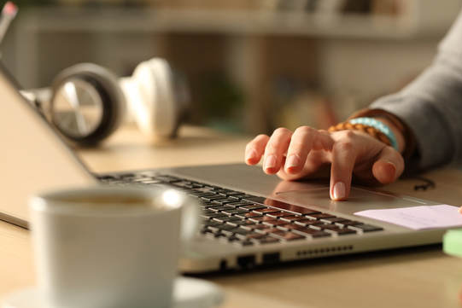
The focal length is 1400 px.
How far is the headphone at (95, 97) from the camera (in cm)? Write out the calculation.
Edges: (24, 95), (183, 79)
Actual size across the view: about 15.5 cm
Size in the image = sqrt((183 - 24)^2 + (95 - 79)^2) = 160 px
Distance from the camera = focal length * actual size / size in the image = 1400 * 15.5 / 160 = 135.6 cm
